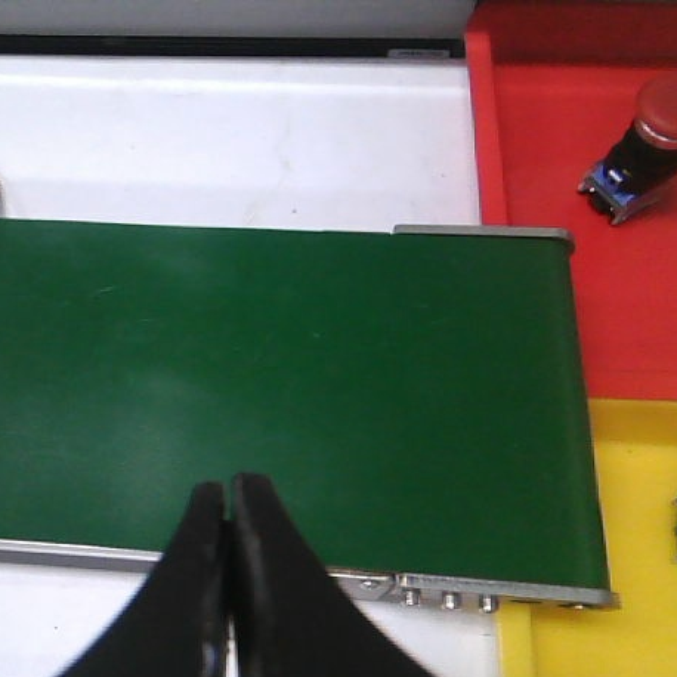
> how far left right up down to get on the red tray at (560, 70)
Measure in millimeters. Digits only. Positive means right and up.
202, 68
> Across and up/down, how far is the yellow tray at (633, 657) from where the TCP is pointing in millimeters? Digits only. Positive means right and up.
169, -163
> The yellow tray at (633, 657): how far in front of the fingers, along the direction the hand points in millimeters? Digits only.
140
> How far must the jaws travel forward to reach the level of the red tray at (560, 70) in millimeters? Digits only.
371
